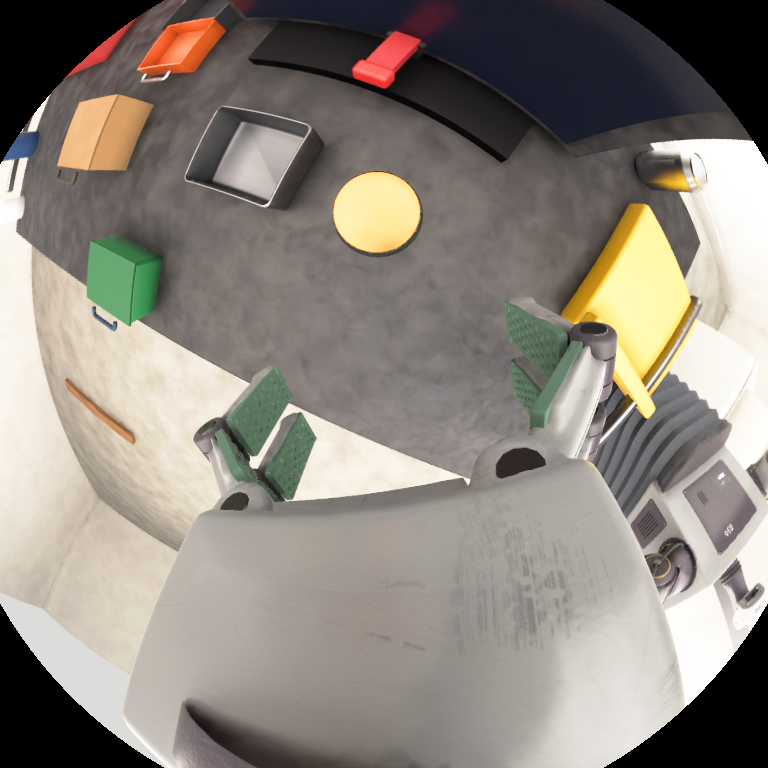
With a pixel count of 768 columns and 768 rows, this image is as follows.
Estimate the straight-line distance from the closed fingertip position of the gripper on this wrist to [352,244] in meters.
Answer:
0.125

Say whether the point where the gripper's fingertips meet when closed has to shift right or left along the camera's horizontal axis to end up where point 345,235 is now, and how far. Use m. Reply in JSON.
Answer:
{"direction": "left", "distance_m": 0.037}

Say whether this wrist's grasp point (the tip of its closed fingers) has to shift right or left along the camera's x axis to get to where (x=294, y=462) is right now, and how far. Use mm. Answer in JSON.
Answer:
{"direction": "left", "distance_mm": 51}

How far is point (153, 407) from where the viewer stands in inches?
62.83

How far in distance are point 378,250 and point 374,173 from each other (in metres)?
0.064

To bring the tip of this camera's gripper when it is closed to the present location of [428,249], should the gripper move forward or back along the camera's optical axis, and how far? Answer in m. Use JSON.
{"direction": "forward", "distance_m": 0.156}

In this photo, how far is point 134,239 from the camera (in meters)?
0.247

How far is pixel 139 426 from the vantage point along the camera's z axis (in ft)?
5.665

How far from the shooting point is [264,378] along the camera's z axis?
11.6 cm

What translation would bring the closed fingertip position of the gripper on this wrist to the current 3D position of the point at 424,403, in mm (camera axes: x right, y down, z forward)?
(54, 32, 270)

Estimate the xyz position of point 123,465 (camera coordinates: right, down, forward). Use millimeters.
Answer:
(-3348, 1047, 2137)

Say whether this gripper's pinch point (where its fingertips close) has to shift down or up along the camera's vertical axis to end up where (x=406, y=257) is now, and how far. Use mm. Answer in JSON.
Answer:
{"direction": "up", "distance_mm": 147}

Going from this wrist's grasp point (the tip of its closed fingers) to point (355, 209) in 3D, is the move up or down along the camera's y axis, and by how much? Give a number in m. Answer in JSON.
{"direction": "up", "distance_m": 0.130}

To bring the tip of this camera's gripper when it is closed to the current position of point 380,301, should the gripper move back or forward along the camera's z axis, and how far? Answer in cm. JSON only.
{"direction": "forward", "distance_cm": 19.1}

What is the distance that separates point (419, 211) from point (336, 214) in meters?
0.064

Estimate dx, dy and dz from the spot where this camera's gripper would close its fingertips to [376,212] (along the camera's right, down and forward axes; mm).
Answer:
(-12, -128, 45)

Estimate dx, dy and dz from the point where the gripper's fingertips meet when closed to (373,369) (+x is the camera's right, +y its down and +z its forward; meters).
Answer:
(-0.021, -0.017, 0.241)

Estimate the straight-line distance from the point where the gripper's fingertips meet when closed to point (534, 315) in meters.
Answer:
0.069

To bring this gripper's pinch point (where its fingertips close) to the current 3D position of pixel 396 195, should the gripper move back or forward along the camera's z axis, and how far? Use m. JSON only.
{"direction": "forward", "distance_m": 0.038}
